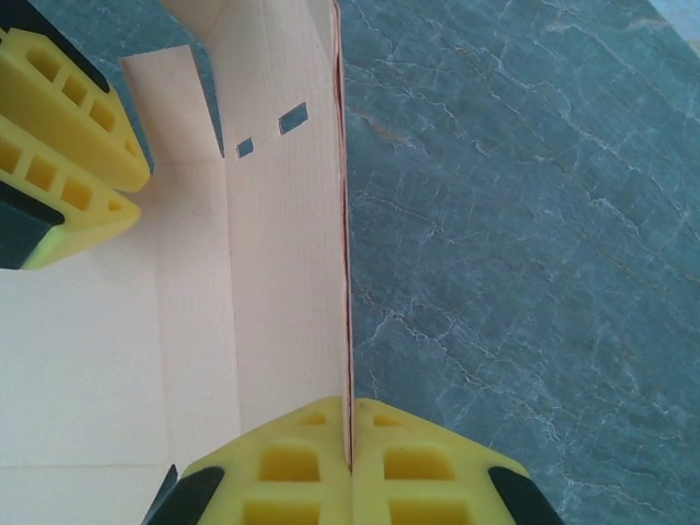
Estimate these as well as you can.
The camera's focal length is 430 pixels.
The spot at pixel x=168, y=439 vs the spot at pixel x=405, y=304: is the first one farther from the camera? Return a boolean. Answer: false
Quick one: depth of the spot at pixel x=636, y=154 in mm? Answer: about 304 millimetres
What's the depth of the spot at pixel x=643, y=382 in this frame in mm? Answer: about 270 millimetres
